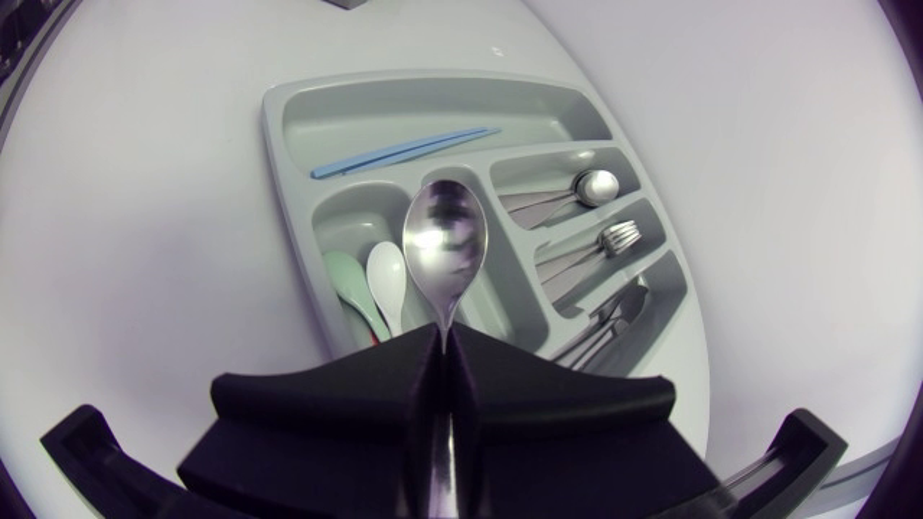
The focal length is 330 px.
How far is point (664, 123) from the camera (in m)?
0.470
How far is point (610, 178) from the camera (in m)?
0.338
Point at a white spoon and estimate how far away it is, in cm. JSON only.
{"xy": [385, 274], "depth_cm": 18.9}
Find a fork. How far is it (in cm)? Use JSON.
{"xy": [617, 235], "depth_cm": 32.3}
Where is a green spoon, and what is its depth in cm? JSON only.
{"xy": [346, 281], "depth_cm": 17.8}
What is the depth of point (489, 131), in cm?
30.4
